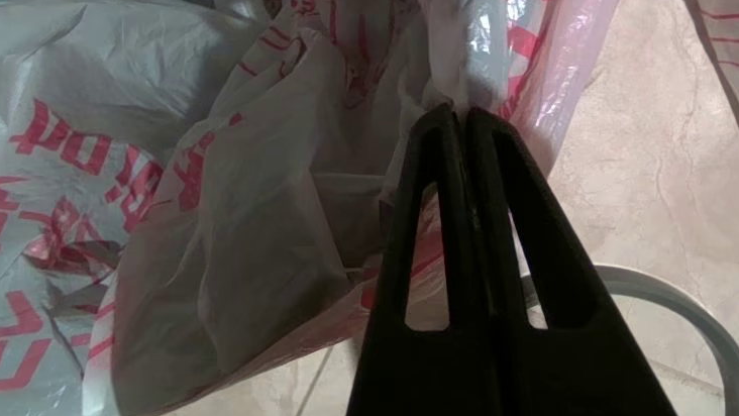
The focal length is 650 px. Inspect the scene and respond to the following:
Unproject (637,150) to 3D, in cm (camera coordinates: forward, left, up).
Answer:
(40.7, -17.2, 3.6)

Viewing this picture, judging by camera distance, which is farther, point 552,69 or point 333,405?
point 333,405

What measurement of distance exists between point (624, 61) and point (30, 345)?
361mm

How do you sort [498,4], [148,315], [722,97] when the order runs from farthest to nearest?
[722,97] → [148,315] → [498,4]

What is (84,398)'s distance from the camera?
0.13 m

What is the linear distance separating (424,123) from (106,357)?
74mm

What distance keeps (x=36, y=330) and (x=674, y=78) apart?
38.1 cm

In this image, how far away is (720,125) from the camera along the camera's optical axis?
404mm

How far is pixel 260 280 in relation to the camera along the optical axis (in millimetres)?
124

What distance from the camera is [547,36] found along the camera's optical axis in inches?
4.61

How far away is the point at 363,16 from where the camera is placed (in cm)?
14.4

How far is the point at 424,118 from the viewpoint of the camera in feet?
0.38

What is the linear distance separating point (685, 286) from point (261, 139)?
15.28 inches

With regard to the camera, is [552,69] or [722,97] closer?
[552,69]

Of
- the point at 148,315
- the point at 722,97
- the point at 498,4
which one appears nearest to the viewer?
the point at 498,4

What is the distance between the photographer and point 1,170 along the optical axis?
149 mm

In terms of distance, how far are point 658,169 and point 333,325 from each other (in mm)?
348

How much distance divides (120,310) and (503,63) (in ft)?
0.28

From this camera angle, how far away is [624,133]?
404mm

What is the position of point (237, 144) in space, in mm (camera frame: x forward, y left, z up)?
(137, 27, 13)

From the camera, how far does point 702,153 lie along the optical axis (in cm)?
40.9

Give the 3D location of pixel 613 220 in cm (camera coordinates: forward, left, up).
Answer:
(42.0, -15.9, -0.8)
